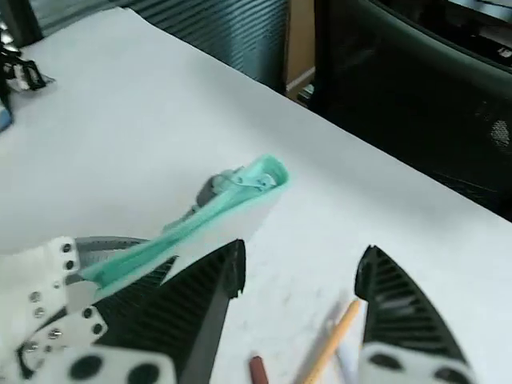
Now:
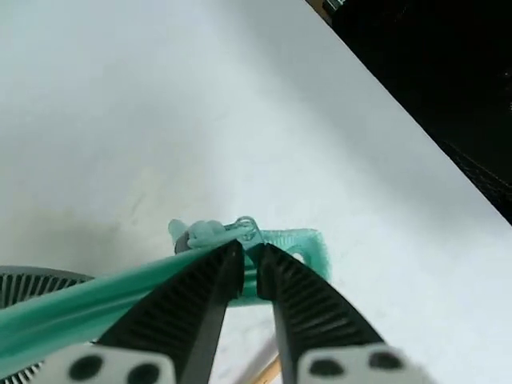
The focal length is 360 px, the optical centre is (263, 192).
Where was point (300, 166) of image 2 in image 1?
[321, 211]
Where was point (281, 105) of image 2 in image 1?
[296, 172]
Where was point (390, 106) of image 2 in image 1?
[380, 157]
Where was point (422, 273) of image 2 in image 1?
[447, 277]
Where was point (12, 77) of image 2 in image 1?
[107, 190]
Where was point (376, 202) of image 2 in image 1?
[390, 227]
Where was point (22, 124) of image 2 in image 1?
[117, 219]
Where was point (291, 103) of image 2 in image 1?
[303, 169]
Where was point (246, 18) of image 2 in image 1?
[257, 122]
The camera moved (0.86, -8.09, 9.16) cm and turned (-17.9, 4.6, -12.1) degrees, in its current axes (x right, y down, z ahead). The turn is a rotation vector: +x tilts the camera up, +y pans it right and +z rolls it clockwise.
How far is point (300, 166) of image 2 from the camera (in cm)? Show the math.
Match in image 1: (321, 211)
Lens distortion: small
With the camera's turn undone = (321, 211) rotated by (17.9, -4.6, 12.1) degrees = (300, 107)
Disparity in y = 107 - 166 = -59 px
Pixels from centre = 107 - 192 = -85 px
Depth = (focal length × move down - pixels from centre × move ahead) / disparity = (360 × (-8.09) - (-85) × 9.16) / (-59) = (-2912.4 - (-778.6)) / (-59) = -2133.8 / (-59) = 36.2 cm
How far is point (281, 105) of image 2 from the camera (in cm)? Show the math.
Match in image 1: (296, 172)
Lens distortion: small
With the camera's turn undone = (296, 172) rotated by (17.9, -4.6, 12.1) degrees = (284, 59)
Disparity in y = 59 - 105 = -46 px
Pixels from centre = 59 - 192 = -133 px
Depth = (focal length × move down - pixels from centre × move ahead) / disparity = (360 × (-8.09) - (-133) × 9.16) / (-46) = (-2912.4 - (-1218.28)) / (-46) = -1694.12 / (-46) = 36.8 cm
